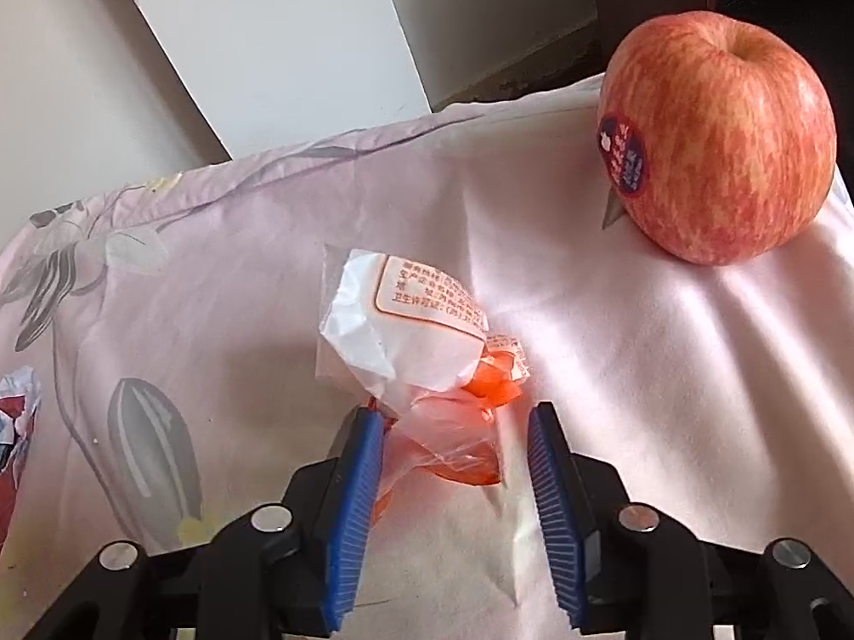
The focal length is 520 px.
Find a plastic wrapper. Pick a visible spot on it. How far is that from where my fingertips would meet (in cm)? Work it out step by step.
Where the fingertips would meet: pixel (459, 430), depth ~ 12.9 cm
Plastic wrapper: pixel (406, 333), depth ~ 13.0 cm
Ahead = object depth - fingertip depth = 13.0 - 12.9 = 0.1 cm
Right of the fingertips ~ -1.3 cm
Down from the fingertips ~ -2.5 cm
Distance = sqrt(ahead**2 + right**2 + down**2) = sqrt(0.1**2 + (-1.3)**2 + (-2.5)**2) = 2.8 cm
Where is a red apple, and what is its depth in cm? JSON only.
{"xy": [717, 141], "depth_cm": 12.2}
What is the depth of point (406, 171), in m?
0.213
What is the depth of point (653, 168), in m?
0.139
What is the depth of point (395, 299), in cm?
13.5
